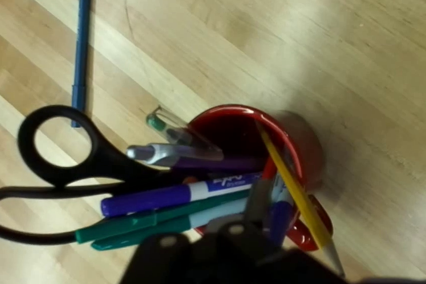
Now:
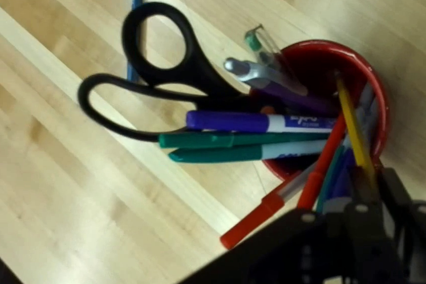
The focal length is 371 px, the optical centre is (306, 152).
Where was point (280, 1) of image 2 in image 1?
[229, 46]
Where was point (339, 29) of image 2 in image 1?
[289, 77]
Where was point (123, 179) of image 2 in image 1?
[68, 220]
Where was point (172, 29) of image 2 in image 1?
[120, 68]
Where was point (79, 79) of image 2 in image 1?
[21, 114]
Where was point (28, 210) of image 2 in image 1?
out of view
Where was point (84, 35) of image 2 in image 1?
[26, 69]
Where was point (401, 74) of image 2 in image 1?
[349, 123]
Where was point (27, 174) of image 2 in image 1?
out of view
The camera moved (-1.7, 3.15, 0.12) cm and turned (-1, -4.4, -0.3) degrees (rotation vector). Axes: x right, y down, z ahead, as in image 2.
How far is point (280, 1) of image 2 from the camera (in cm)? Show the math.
Match in image 1: (229, 46)
Lens distortion: small
Corrected for the turn = (229, 46) rotated by (1, 4.4, 0.3) degrees = (259, 40)
Disparity in y = 40 - 1 = 39 px
Pixels from centre = 40 - 152 = -112 px
Depth = (focal length * move down - pixels from centre * move ahead) / disparity = (371 * 3.15 - (-112) * 0.12) / 39 = (1168.65 - (-13.44)) / 39 = 1182.09 / 39 = 30.3 cm
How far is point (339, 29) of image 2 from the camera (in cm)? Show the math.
Match in image 1: (289, 77)
Lens distortion: small
Corrected for the turn = (289, 77) rotated by (1, 4.4, 0.3) degrees = (318, 70)
Disparity in y = 70 - 29 = 41 px
Pixels from centre = 70 - 152 = -82 px
Depth = (focal length * move down - pixels from centre * move ahead) / disparity = (371 * 3.15 - (-82) * 0.12) / 41 = (1168.65 - (-9.84)) / 41 = 1178.49 / 41 = 28.7 cm
